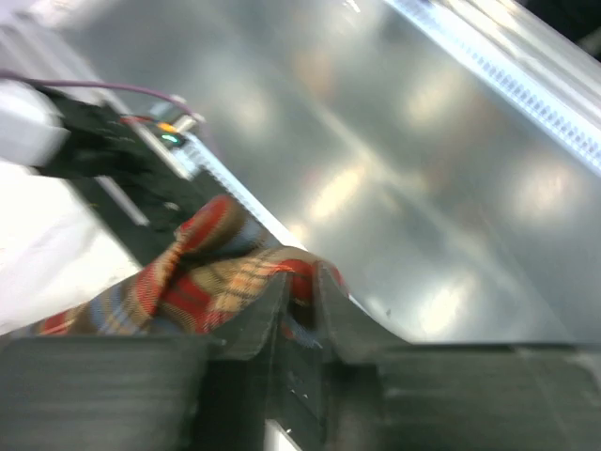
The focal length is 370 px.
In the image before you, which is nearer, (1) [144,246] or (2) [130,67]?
(1) [144,246]

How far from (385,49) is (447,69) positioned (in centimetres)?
8.9

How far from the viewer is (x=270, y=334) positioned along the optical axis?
0.080 metres

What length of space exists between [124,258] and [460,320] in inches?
16.14

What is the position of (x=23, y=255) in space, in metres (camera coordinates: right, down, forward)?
(-0.348, 0.035, 0.449)

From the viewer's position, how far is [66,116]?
1.119ft

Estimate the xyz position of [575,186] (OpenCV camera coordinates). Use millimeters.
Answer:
(341, -51, 461)

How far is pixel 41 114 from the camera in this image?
31.5 cm

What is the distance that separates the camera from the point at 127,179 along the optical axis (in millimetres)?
448

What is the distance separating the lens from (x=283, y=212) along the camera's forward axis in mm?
457

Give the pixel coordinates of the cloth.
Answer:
(220,278)

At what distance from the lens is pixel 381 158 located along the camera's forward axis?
0.471 meters

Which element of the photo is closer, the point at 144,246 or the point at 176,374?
the point at 176,374

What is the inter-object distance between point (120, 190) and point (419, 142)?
382mm

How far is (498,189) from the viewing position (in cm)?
46.1

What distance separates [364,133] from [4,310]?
491 millimetres

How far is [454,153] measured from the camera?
471 mm

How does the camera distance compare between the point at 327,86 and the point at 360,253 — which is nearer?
the point at 360,253
